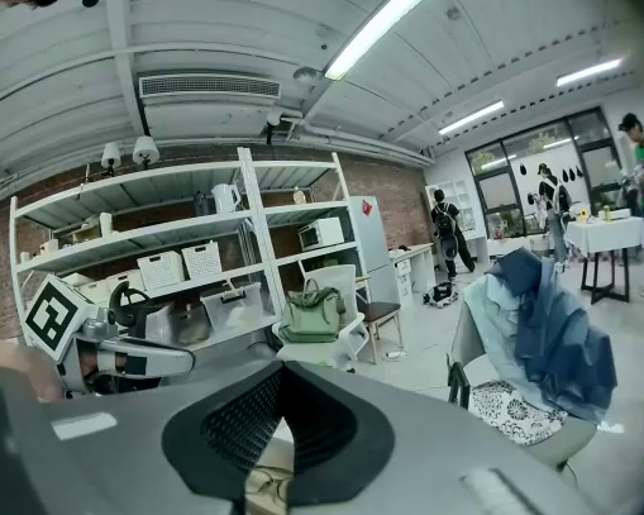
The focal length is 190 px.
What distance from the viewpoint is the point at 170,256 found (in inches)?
38.76

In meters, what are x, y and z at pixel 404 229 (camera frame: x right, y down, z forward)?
(1.566, -0.531, 3.593)

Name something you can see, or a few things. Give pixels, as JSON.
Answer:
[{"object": "glasses", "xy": [266, 481]}]

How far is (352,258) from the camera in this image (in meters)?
2.015

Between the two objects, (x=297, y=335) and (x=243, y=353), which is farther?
(x=243, y=353)

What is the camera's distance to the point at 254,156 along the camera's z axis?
2.072 meters

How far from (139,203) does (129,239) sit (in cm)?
65.7

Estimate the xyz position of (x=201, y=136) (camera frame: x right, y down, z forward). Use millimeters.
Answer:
(-1253, -1365, 1653)

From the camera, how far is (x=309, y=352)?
1.060 m

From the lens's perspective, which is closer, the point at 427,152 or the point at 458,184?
the point at 458,184

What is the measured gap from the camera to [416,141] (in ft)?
11.885

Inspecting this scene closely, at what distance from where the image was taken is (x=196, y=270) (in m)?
1.104

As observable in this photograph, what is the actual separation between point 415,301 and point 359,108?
2.815m

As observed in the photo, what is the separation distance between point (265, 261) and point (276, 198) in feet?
3.465

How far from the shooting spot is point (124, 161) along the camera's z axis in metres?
1.243

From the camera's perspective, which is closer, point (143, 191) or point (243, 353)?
point (143, 191)

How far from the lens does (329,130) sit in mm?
2272

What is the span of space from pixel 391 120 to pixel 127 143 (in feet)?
12.132
